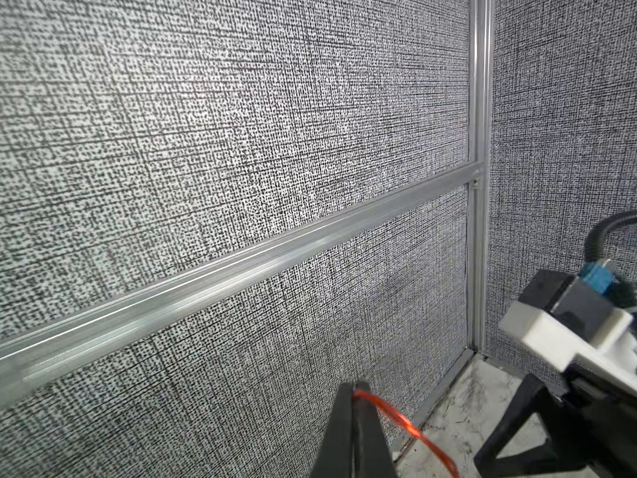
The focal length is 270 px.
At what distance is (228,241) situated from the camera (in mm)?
296

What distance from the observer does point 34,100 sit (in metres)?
0.211

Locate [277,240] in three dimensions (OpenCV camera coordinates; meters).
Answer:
(-0.043, 0.002, 0.301)

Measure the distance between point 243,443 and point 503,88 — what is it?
721 mm

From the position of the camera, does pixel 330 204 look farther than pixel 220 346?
Yes

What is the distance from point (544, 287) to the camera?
0.442 ft

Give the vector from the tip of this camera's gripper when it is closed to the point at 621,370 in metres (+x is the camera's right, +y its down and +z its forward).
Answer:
(0.162, 0.018, 0.038)

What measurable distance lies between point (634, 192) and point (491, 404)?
46.3 centimetres

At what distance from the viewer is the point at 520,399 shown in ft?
0.616

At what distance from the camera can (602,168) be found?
1.376ft

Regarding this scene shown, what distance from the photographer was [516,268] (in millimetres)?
571

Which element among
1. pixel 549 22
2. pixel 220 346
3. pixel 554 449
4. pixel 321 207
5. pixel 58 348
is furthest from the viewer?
pixel 549 22

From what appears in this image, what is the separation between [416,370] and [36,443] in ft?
1.849

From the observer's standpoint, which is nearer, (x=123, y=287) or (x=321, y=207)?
(x=123, y=287)

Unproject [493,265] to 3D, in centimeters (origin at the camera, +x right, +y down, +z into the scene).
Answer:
(43.1, 6.1, 61.3)

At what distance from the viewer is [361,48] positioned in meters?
0.360

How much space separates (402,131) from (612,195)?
39.0 centimetres

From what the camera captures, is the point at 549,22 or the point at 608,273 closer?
the point at 608,273

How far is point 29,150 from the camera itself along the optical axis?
213mm

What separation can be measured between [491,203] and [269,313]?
0.545 meters

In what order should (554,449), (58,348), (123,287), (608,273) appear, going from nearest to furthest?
(608,273), (554,449), (58,348), (123,287)

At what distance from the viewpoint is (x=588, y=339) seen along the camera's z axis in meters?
0.127

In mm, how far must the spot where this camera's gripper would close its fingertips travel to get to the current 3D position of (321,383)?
353

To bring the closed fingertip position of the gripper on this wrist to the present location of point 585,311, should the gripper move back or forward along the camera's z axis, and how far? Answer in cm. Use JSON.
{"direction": "forward", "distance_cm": 3.1}

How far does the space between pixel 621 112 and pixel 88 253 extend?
720 mm

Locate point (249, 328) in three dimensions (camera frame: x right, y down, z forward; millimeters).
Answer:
(-80, 99, 326)

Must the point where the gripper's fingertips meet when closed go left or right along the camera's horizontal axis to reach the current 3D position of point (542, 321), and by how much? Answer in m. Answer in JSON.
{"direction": "right", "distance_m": 0.104}
